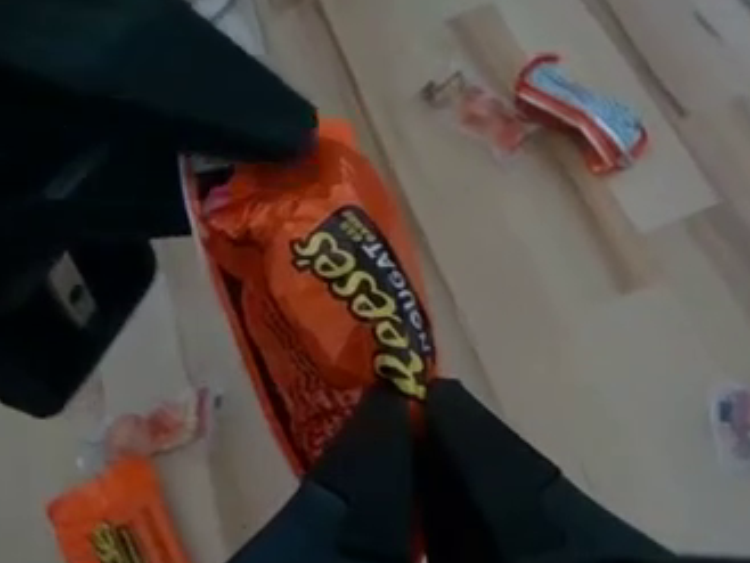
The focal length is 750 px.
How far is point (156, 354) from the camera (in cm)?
38.9
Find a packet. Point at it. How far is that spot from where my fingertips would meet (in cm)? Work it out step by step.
Where the fingertips would meet: at (395, 412), depth ≈ 10.9 cm
Packet: at (297, 222), depth ≈ 11.4 cm
Ahead = object depth − fingertip depth = 11.4 − 10.9 = 0.5 cm
Right of the fingertips ≈ -1.5 cm
Down from the fingertips ≈ -2.8 cm
Total distance = √(ahead² + right² + down²) = √(0.5² + (-1.5)² + (-2.8)²) = 3.2 cm
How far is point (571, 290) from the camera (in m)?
0.350
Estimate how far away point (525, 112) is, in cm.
39.2
